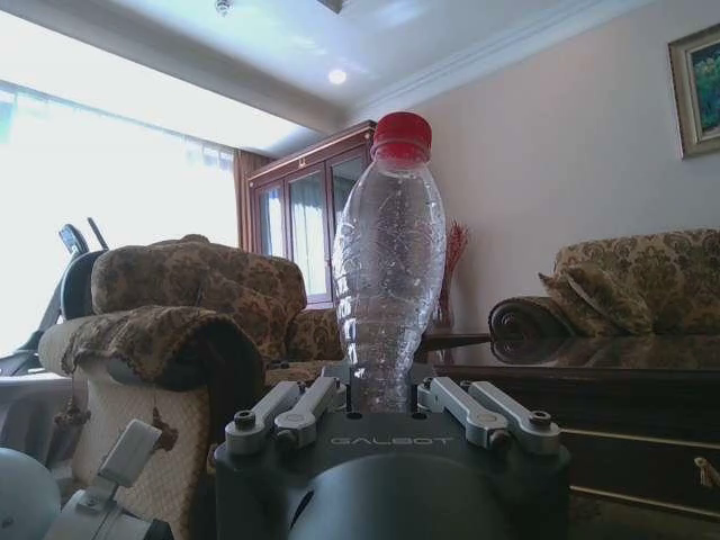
**Question:** is the spot at (707, 253) more distant from the lens than the spot at (215, 41)
Return a boolean.
**Answer:** false

**Question:** Check whether the camera can see a small ceiling light. Return a boolean.
**Answer:** true

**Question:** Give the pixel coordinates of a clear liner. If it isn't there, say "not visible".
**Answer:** not visible

**Question:** For the log: distance between the spot at (191, 201) and the spot at (531, 158) in meters? Digits only.
**Answer:** 2.75

